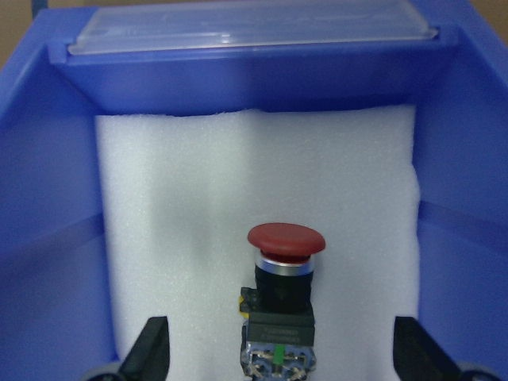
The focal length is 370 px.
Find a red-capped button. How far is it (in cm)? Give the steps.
Position in the image: (290, 242)
Opposite edges: (250, 242), (325, 242)
Apparent span = 325 - 250 = 75 px
Physical span ≈ 3.6 cm
Distance from the camera = focal length × physical span / apparent span = 370 × 3.6 / 75 = 17.8 cm
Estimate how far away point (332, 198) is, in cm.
20.1
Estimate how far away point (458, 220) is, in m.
0.166
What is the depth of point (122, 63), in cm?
16.0
